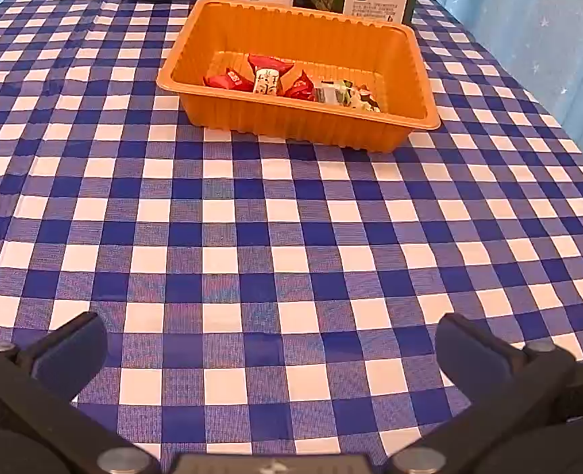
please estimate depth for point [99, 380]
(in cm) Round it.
around 31 cm
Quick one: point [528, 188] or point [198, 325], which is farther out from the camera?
point [528, 188]
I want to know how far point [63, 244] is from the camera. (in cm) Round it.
around 38 cm
